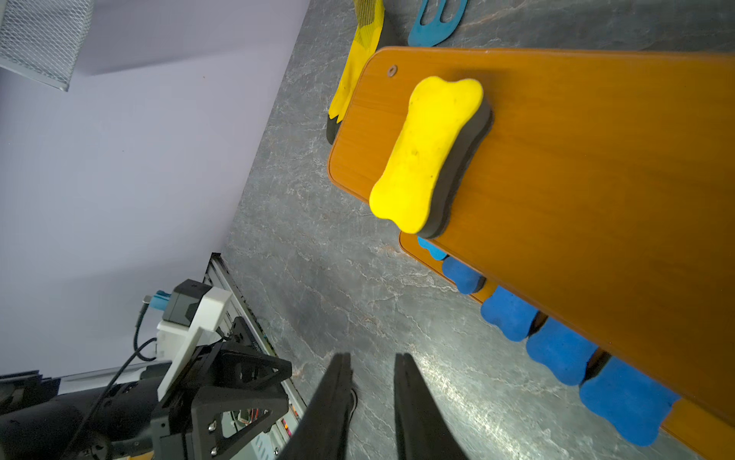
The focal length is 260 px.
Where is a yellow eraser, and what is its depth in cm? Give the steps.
Position in the image: (448, 122)
Endpoints: (397, 138), (466, 167)
Size in pixels = √((466 - 397)² + (167 - 138)²) = 75 px
Real size ≈ 3.7 cm
Depth = focal length · real size / size in pixels = 260 · 3.7 / 75 = 12.8 cm
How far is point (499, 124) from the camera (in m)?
0.12
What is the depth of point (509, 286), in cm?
11.1
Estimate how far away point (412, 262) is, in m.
0.30
